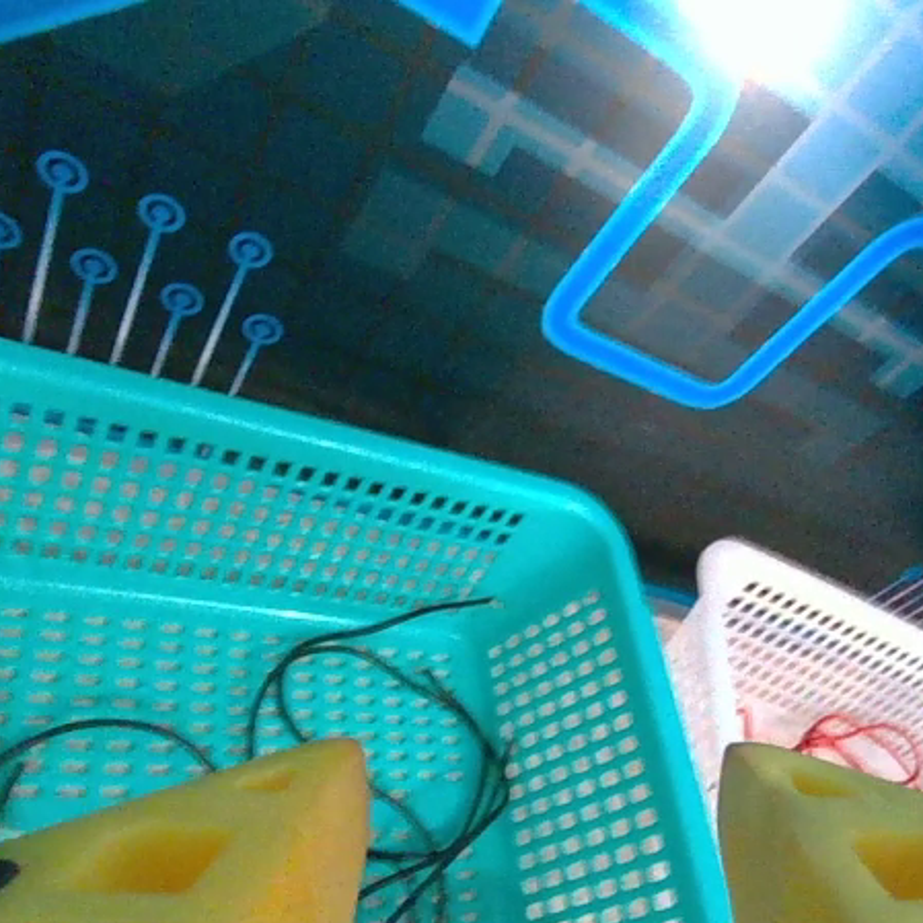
Hit the white basket at (780, 646) from its left side, as seen in the image: would it move toward the picture's middle?
no
To push the white basket at (780, 646) off the farther of the photo's left and right edges, which side of it do I poke, left or right?
right
Where would you grab the teal basket at (107, 543), its right or left side, to pull it in toward the middle of the image?
right
